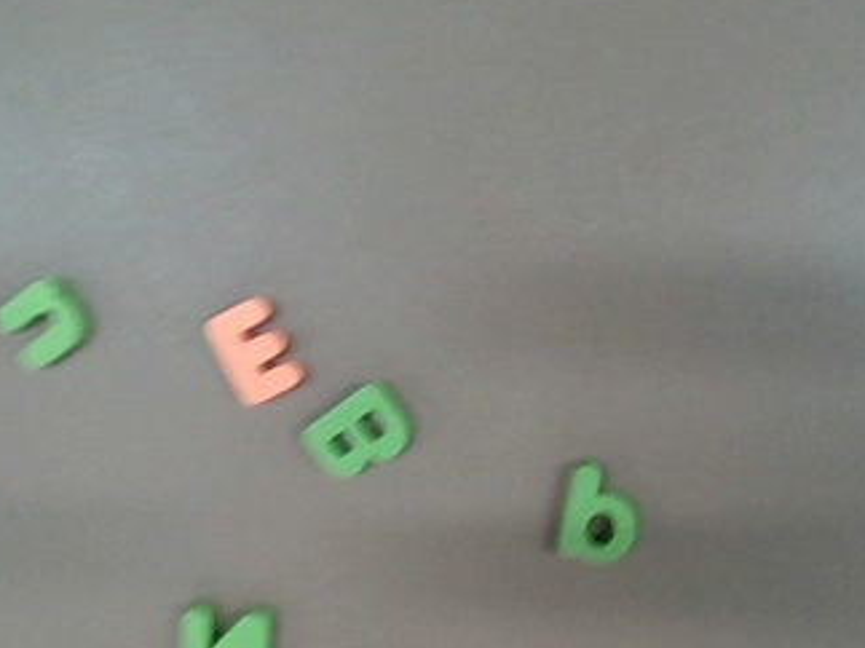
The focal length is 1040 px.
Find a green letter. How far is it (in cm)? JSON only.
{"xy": [360, 432], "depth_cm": 34.7}
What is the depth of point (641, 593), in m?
0.366
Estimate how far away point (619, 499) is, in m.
0.354
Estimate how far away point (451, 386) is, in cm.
35.1
